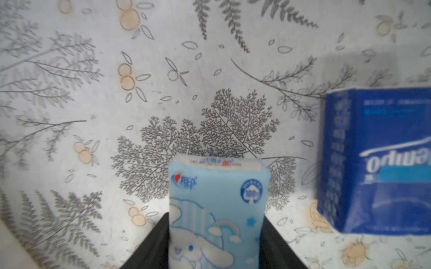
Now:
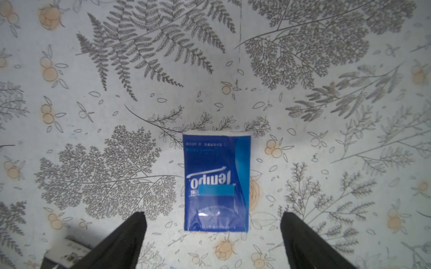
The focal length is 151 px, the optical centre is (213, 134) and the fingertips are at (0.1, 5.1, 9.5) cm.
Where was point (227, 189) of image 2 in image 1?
[427, 173]
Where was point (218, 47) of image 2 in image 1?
out of view
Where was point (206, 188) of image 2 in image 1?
[393, 171]
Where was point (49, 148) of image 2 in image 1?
[129, 123]
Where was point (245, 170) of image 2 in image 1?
out of view
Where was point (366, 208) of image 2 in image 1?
out of view
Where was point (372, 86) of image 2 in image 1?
out of view
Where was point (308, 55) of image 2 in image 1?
out of view
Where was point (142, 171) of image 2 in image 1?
[251, 152]
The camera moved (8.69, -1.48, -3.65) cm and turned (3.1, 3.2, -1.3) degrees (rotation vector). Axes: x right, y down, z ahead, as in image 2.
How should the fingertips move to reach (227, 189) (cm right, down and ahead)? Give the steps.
Match in image 1: (427, 173)
Lens distortion: small
Corrected for the turn = (427, 173) rotated by (-3.1, -3.2, 1.3) degrees = (406, 183)
Disparity in x = 406 − 227 = 179 px
Pixels from centre = 406 − 213 = 193 px
Depth = (focal length × move right − pixels from centre × move ahead) ÷ disparity = (151 × 8.69 − 193 × (-3.65)) ÷ 179 = (1312.19 − (-704.45)) ÷ 179 = 2016.64 ÷ 179 = 11.3 cm
Right of the camera ≈ 1.0 cm
Down from the camera ≈ 3.8 cm
From the fingertips = (right, down, depth) − fingertips = (1.0, 3.8, 11.3) − (0.1, 5.1, 9.5) = (0.9, -1.3, 1.8) cm
If I closed now, would that point be between the fingertips? no
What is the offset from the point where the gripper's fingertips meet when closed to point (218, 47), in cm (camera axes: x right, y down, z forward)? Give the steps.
Match in image 1: out of view, so can't triangulate
Depth ≈ 13.3 cm
Right of the camera ≈ 0.4 cm
Down from the camera ≈ -7.1 cm
From the fingertips = (right, down, depth) − fingertips = (0.4, -7.1, 13.3) − (0.1, 5.1, 9.5) = (0.3, -12.2, 3.8) cm
If I closed now, would that point be between the fingertips? no
